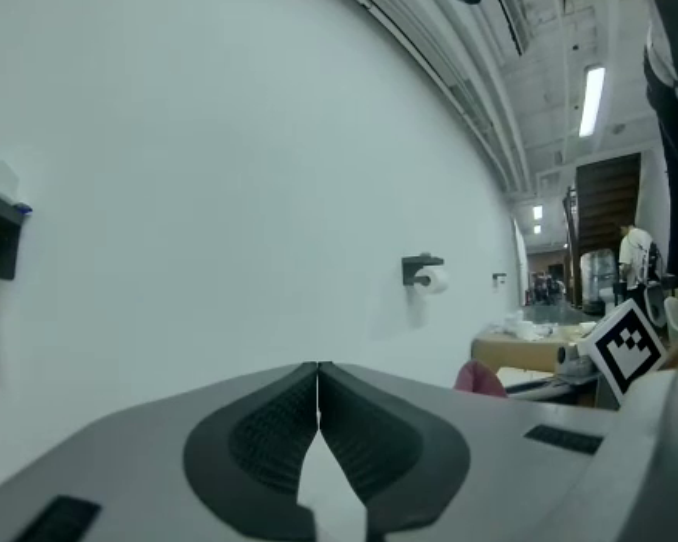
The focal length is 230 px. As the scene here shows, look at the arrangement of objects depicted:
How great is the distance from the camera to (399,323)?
79.2 centimetres

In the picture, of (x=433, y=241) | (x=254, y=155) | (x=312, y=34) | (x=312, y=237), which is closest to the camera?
(x=254, y=155)

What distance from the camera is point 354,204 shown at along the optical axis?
668mm

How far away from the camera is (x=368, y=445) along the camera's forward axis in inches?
2.99

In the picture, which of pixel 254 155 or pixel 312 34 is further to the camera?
pixel 312 34

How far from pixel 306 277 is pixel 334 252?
0.364ft

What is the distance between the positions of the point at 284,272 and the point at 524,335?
1589 mm

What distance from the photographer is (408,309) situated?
84.3 centimetres

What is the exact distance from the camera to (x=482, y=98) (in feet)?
4.997

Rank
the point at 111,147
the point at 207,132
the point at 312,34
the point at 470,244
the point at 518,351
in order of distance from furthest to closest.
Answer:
the point at 470,244 → the point at 518,351 → the point at 312,34 → the point at 207,132 → the point at 111,147

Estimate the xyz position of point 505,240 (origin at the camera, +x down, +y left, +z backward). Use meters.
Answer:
(-0.402, -2.414, -3.036)

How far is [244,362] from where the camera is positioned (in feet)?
1.339

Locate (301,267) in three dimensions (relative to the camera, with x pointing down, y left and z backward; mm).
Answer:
(-6, 83, -518)

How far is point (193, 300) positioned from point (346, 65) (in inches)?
38.76

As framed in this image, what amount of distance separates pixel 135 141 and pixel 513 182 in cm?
438.4

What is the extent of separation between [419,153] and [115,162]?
47.14 inches

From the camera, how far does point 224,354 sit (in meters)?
0.382

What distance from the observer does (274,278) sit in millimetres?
467

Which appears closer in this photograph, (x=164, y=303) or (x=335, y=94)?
(x=164, y=303)

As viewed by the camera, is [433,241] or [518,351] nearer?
[433,241]

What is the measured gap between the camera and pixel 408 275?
2.697ft

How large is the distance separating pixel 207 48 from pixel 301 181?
0.410 metres

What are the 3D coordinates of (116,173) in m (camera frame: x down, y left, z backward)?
(-0.151, 0.354, -0.259)
